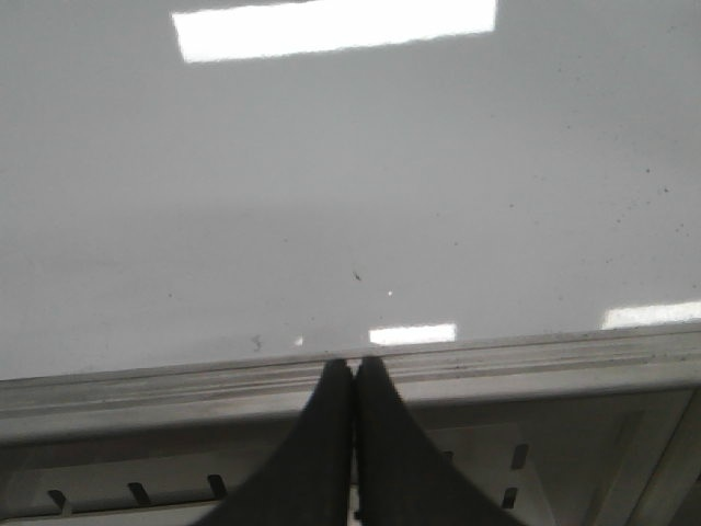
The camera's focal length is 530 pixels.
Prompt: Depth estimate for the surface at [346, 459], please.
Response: 7.7 centimetres

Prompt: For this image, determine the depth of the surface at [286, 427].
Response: 17.7 centimetres

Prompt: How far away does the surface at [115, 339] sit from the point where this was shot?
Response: 18.1 centimetres

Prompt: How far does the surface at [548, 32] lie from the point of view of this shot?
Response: 19.5 centimetres

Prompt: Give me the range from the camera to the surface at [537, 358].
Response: 17.6 centimetres

